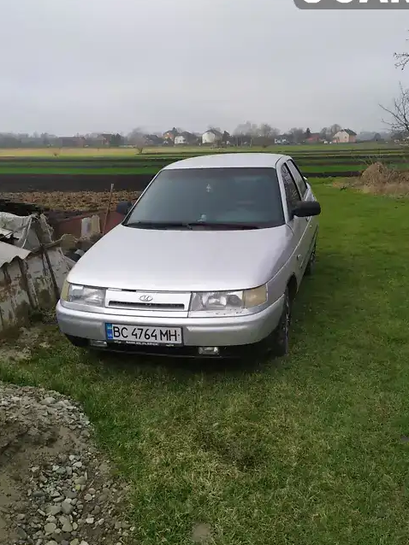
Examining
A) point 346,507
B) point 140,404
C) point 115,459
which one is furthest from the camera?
point 140,404

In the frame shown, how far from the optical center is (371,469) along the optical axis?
2717 mm

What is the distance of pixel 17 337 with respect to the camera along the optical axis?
15.2ft

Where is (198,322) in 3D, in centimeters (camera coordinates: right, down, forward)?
(-5, 35, 340)

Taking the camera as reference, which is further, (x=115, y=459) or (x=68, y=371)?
(x=68, y=371)

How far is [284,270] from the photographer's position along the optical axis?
4004 mm

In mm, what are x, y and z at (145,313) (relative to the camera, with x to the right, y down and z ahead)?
(-427, 292, 3468)

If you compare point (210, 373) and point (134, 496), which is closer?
point (134, 496)

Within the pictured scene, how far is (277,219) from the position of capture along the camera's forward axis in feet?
14.7

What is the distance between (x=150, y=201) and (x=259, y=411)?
2.55m

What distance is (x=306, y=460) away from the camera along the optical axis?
280 cm

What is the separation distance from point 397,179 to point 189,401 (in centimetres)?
1912

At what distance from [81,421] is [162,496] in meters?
0.92

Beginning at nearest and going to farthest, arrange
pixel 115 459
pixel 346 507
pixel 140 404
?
pixel 346 507 < pixel 115 459 < pixel 140 404

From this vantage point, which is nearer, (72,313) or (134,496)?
(134,496)

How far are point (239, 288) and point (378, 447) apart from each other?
4.46 feet

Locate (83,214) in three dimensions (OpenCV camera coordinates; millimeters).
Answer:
(-2106, -1000, 8478)

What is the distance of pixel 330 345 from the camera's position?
4397 millimetres

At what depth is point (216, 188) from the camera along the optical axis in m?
4.90

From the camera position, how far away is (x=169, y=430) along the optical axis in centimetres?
310

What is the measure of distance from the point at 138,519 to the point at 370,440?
1.51 metres

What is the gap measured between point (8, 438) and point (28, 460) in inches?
7.1

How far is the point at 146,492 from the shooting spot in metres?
2.55
